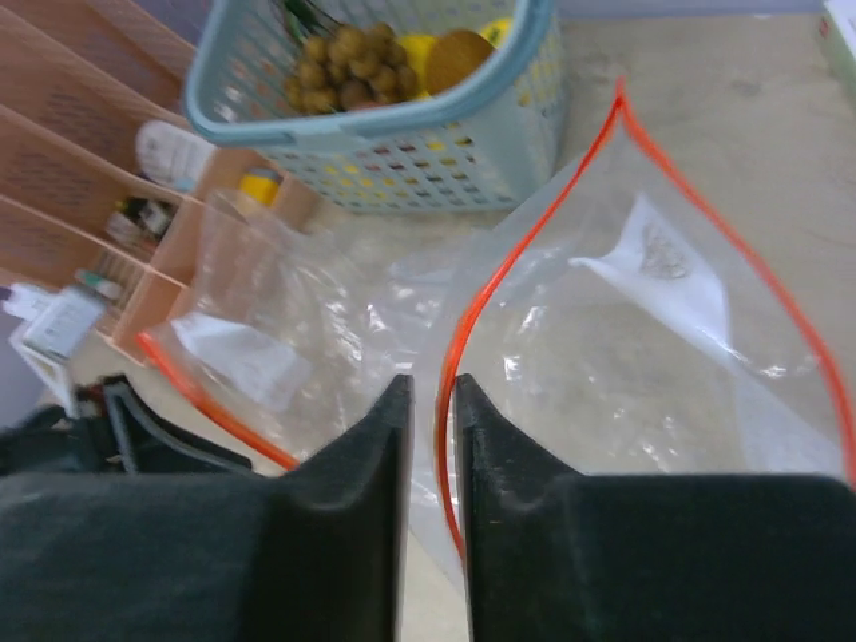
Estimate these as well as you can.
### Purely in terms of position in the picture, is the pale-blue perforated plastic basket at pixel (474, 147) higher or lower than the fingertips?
higher

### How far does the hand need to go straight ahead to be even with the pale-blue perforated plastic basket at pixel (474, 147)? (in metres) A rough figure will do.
0.24

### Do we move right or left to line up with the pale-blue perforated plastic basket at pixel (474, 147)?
right

